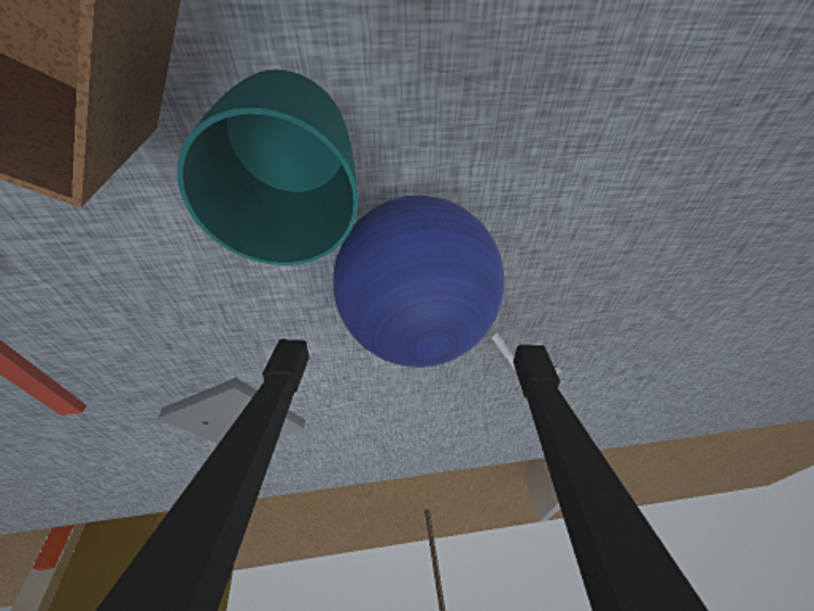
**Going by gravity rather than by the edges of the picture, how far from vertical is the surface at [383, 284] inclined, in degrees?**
around 40 deg

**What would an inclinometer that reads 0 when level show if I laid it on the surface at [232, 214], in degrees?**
around 89 deg

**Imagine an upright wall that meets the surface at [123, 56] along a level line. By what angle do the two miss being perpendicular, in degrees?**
around 90 deg

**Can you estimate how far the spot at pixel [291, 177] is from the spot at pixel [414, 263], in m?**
around 0.064m

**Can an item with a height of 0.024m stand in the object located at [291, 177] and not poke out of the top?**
yes

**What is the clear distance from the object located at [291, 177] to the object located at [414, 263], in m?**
around 0.007m

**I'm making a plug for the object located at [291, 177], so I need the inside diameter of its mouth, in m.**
around 0.043m

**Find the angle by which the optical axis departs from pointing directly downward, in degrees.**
around 46 deg

